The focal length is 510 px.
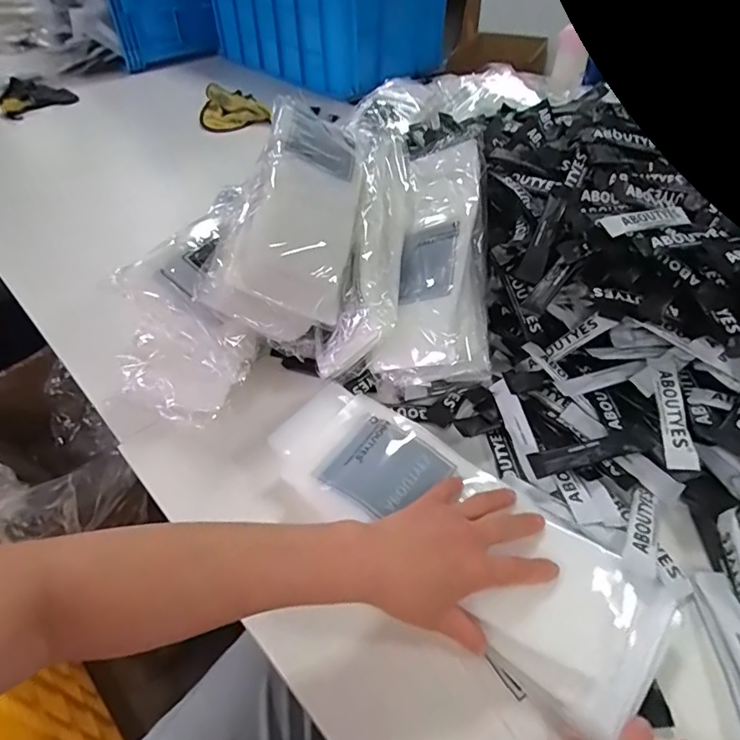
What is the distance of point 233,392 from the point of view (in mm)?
557

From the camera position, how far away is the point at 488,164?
0.63m

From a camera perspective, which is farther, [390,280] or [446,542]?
[390,280]

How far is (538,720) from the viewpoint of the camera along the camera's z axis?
379 mm

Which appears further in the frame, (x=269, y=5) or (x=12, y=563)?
(x=269, y=5)

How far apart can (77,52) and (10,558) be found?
5.691 feet

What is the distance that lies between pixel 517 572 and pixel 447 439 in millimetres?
163

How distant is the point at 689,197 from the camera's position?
0.56 metres

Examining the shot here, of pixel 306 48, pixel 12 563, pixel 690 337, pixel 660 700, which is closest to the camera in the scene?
pixel 12 563

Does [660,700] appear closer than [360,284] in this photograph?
Yes

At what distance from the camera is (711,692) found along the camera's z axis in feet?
1.29

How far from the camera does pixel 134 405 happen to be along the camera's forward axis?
1.836 feet

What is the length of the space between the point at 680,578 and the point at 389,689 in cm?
25.4

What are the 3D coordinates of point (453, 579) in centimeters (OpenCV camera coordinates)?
(5.8, 14.5, 36.9)

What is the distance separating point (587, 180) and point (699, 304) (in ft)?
0.61

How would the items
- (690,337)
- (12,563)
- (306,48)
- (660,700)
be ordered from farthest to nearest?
(306,48)
(690,337)
(660,700)
(12,563)

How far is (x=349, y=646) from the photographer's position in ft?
1.32

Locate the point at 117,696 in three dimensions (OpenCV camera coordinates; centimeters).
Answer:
(-47.7, 61.3, 99.9)

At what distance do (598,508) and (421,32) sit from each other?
1.26 meters

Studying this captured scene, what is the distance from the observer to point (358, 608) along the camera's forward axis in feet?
1.35

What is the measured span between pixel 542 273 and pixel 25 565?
0.49 meters

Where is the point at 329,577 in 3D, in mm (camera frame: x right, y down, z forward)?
(-27, 134, 343)

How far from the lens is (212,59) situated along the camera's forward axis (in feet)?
5.07
